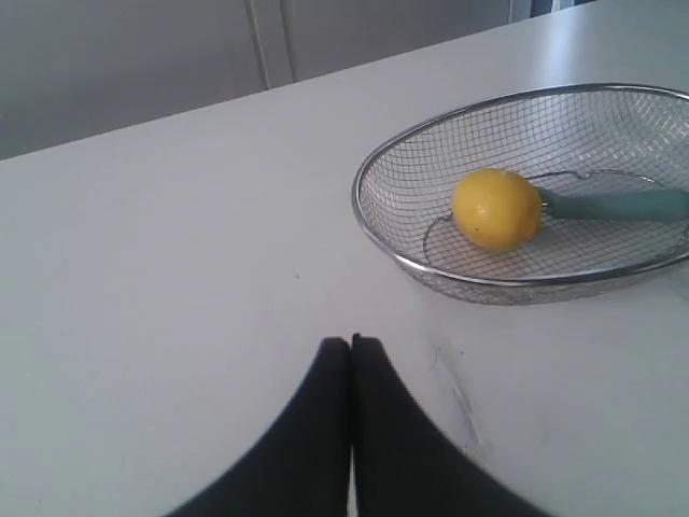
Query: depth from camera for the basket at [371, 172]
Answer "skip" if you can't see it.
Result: 405 mm
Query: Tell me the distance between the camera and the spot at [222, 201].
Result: 489 mm
